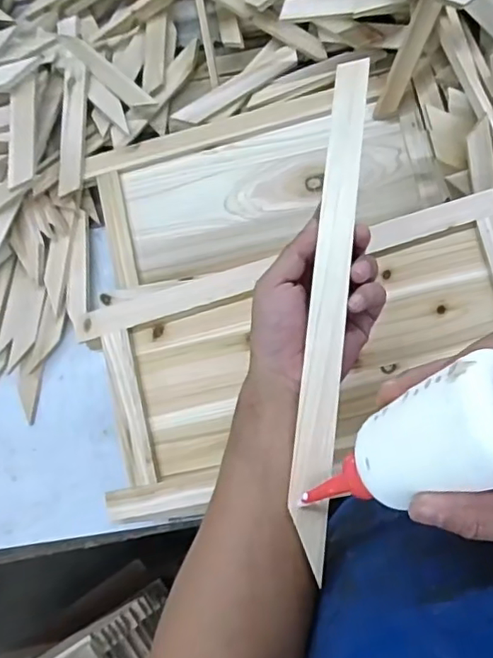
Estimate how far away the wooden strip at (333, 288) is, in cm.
41.9
